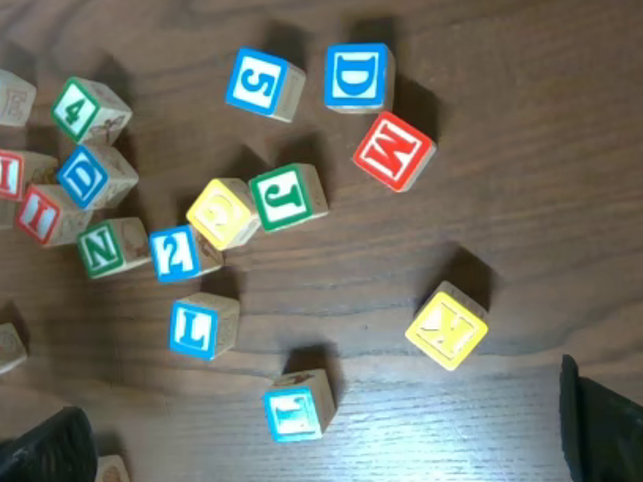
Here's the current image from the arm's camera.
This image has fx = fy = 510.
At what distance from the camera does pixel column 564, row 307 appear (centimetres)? 26.7 cm.
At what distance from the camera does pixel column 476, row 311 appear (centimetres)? 26.2 cm.
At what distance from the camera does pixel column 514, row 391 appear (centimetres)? 27.8 cm.
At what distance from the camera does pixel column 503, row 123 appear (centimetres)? 26.7 cm.
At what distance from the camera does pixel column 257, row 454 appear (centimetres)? 33.0 cm.
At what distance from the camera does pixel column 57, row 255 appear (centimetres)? 36.2 cm.
